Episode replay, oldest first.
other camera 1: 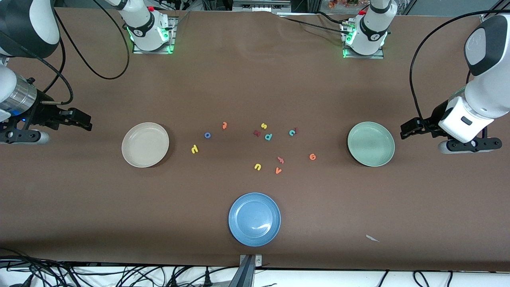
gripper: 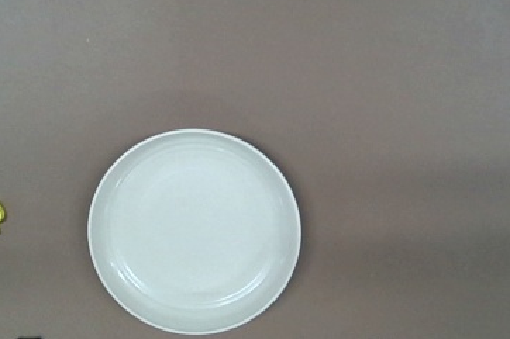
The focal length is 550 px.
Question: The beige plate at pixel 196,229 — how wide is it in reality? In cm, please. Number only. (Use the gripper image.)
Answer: 20.0

